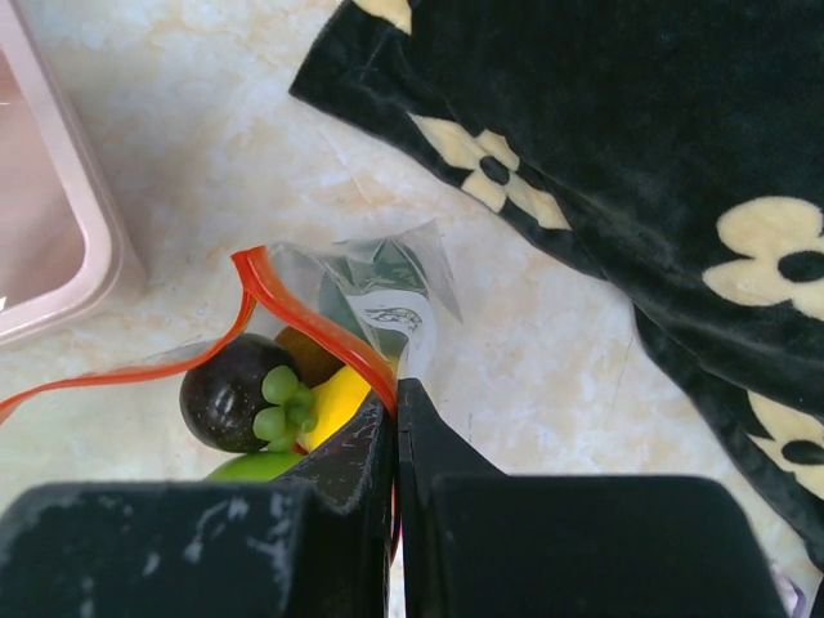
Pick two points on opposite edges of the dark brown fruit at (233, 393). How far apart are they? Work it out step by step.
True size ≈ 6.2 cm
Edge pixels: (207, 445), (262, 337)
Size in pixels = √((262 - 207)² + (445 - 337)²) = 121 px
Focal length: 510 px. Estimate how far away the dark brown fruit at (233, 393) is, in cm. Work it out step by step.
Distance = focal length × true size / size in pixels = 510 × 6.2 / 121 = 26.1 cm
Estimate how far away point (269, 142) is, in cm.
39.3
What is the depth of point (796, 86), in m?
0.245
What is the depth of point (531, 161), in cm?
37.3
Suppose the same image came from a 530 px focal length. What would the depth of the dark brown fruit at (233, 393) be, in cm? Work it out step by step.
Distance = focal length × true size / size in pixels = 530 × 6.2 / 121 = 27.2 cm
